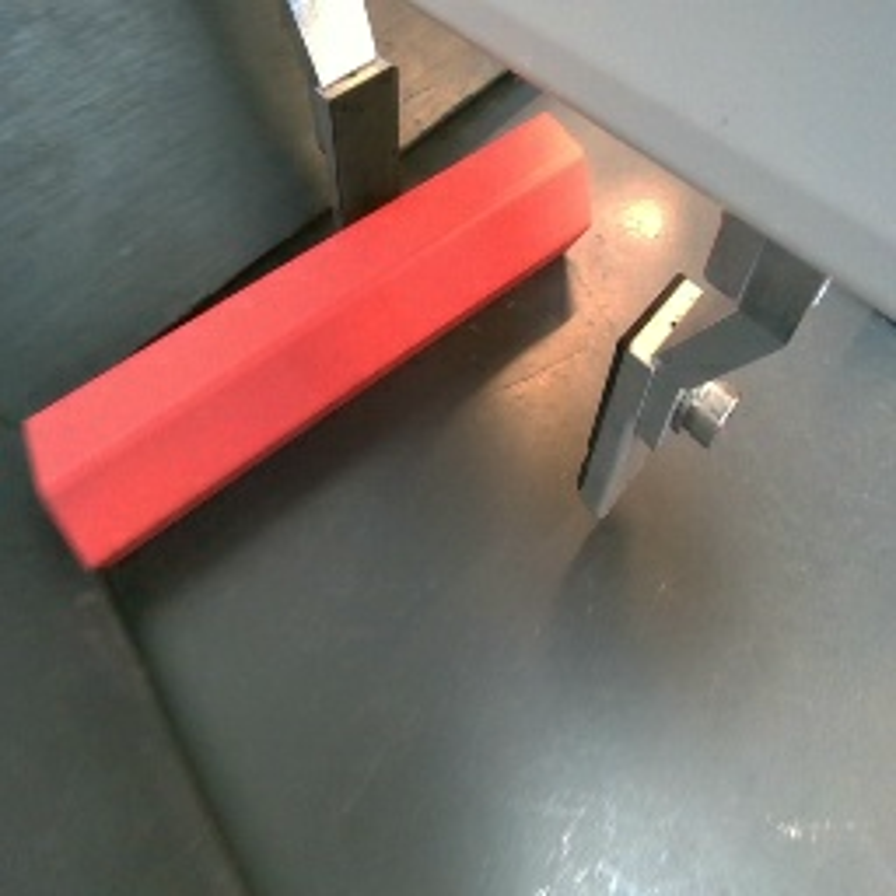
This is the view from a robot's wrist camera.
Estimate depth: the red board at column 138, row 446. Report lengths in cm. 11.9cm
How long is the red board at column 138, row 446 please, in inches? 5.8in
